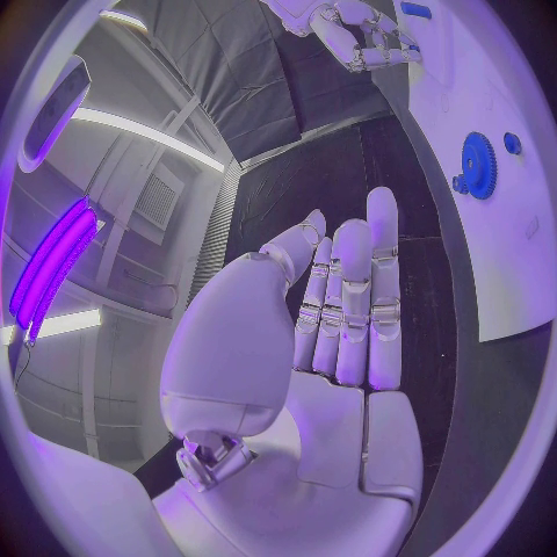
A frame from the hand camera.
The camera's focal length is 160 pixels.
> Can you estimate how far the surface at (189, 284) is from the surface at (157, 183)?
A) 0.84 metres
B) 1.20 metres
B) 1.20 metres
> Can you estimate how far the surface at (173, 255) is from the surface at (196, 132)?
A) 1.83 metres
B) 4.09 metres
C) 2.74 metres
D) 1.23 metres
A) 1.83 metres
> Can you estimate how far the surface at (150, 269) is from the surface at (286, 218)?
A) 1.65 metres
B) 1.02 metres
A) 1.65 metres
> What depth would a depth sensor at the camera report for the surface at (189, 284)?
A) 0.27 metres
B) 1.38 metres
C) 0.80 metres
D) 0.46 metres
B) 1.38 metres
